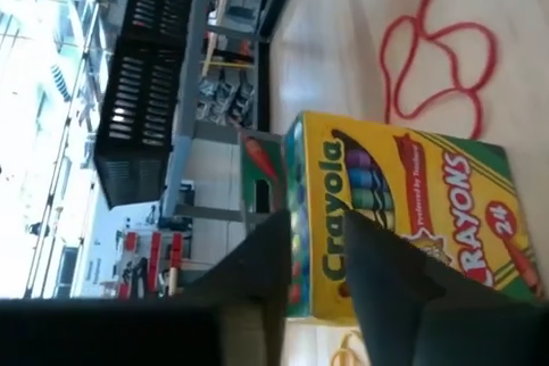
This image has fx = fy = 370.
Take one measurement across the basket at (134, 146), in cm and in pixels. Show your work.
True span ~ 15.1 cm
Opposite edges: (125, 203), (147, 45)
Span in pixels = sqrt((147 - 125)**2 + (203 - 45)**2) = 160 px
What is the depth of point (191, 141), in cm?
27.0
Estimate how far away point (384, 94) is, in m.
0.262
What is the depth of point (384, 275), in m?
0.073
